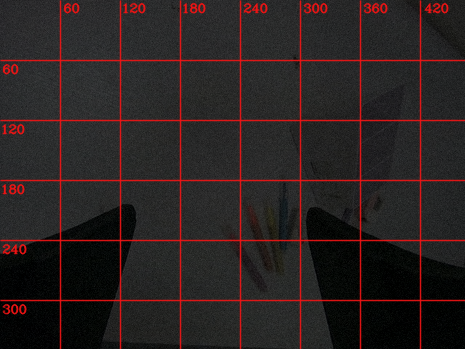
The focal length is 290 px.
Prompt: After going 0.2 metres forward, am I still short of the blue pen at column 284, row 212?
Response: No.

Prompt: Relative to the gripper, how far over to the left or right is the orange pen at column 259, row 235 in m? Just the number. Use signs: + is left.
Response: -0.047

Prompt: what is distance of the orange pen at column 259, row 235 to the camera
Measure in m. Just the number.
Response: 0.406

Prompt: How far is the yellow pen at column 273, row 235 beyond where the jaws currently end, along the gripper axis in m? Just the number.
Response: 0.119

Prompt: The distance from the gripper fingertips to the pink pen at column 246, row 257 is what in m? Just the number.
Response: 0.268

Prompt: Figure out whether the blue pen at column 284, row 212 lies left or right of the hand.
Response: right

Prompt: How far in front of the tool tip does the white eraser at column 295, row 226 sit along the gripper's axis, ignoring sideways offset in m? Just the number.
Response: 0.133

